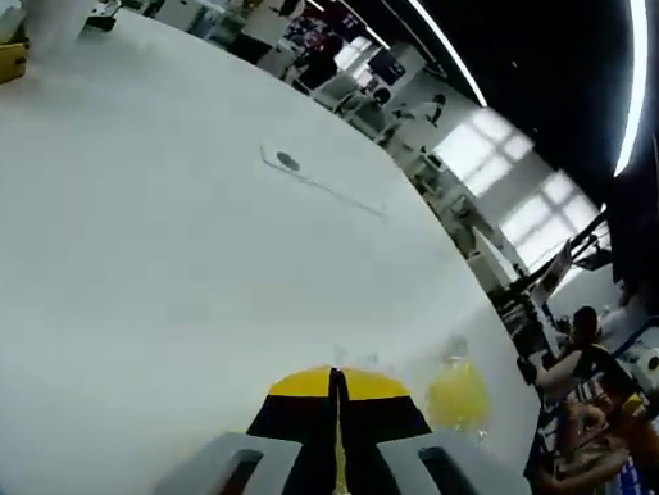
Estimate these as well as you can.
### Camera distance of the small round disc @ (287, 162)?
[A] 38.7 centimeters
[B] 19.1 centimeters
A

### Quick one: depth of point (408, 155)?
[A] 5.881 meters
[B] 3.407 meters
B

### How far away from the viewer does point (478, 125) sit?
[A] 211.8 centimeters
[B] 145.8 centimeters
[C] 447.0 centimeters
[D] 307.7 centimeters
C

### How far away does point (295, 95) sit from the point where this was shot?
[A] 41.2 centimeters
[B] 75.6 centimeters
B

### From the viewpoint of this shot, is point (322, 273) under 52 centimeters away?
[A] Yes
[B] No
A

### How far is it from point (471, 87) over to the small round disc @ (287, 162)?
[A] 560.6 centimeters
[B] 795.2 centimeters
A

